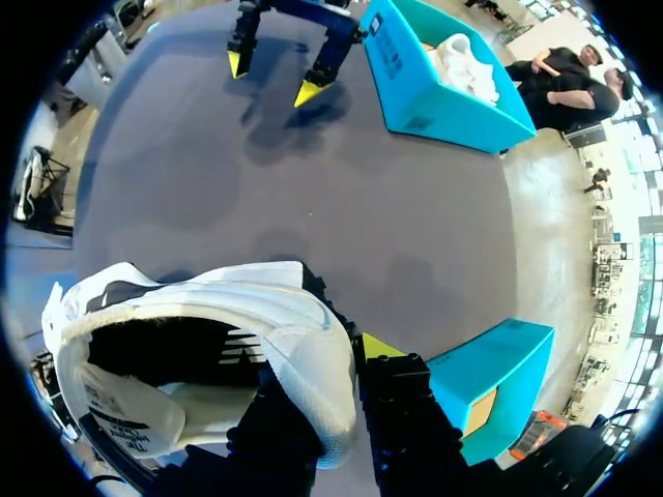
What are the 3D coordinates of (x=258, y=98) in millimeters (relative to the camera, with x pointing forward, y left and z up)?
(262, 140, 249)

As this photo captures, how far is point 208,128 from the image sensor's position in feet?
0.795

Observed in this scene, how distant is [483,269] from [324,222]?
0.327m

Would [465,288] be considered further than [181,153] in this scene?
Yes

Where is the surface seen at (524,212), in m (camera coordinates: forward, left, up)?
(0.436, -0.484, 0.114)

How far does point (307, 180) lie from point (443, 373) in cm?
36.4

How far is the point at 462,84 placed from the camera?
11.78 inches

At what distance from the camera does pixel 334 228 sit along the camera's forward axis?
0.974ft

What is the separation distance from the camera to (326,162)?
293 millimetres

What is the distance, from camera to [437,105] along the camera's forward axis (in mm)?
234

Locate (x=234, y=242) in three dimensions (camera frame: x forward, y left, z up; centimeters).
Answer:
(26.0, 14.6, 1.6)

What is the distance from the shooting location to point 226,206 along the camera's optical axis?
10.08 inches

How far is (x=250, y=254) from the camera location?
26.6 centimetres

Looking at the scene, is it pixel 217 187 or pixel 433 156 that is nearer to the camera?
pixel 217 187

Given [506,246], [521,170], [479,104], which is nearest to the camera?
[479,104]

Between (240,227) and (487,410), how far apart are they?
74.8cm

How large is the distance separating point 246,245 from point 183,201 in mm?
118

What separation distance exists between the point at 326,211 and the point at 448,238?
21.4 cm

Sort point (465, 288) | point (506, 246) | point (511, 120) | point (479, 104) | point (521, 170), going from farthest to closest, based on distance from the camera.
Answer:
1. point (521, 170)
2. point (506, 246)
3. point (465, 288)
4. point (511, 120)
5. point (479, 104)

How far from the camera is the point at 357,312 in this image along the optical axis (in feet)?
1.004

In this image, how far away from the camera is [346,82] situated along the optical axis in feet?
0.989

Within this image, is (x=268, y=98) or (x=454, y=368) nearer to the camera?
(x=268, y=98)

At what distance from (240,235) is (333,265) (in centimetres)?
13.1
